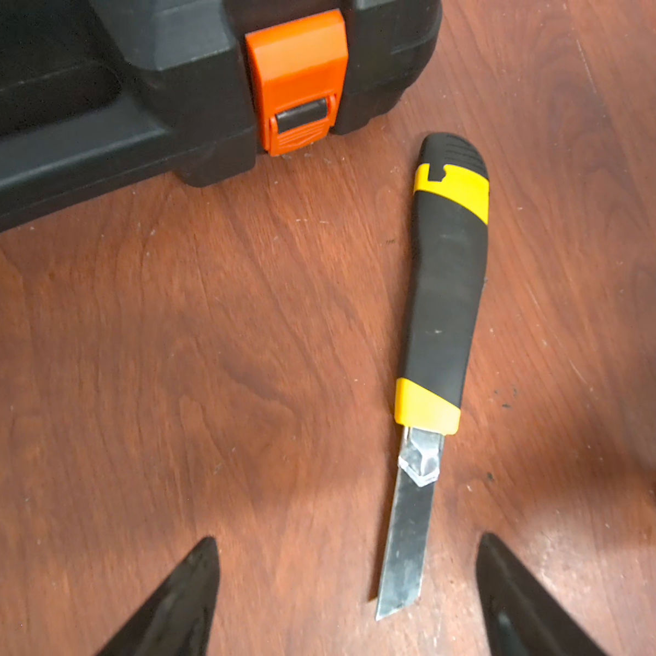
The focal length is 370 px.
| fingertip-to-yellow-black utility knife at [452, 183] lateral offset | Right by 0.05 m |
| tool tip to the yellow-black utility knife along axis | 0.13 m |
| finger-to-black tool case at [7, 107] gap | 0.19 m |
